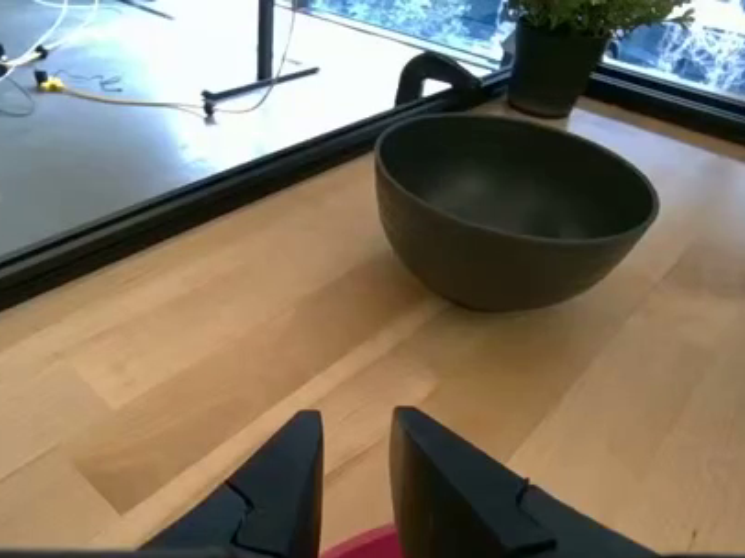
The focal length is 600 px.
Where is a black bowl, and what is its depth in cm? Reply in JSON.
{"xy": [518, 208], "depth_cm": 38.8}
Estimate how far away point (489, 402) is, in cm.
29.5
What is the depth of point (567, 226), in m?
0.369
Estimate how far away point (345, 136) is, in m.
0.481
